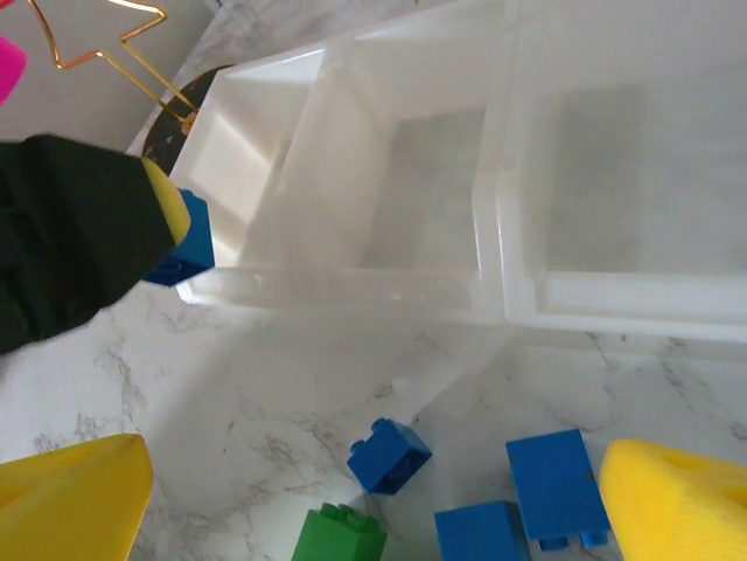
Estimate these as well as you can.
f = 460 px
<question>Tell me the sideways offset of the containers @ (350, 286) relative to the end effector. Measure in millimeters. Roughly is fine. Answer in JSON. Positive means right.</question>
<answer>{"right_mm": -15}</answer>
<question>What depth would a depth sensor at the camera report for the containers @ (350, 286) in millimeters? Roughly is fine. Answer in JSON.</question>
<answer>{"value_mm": 265}</answer>
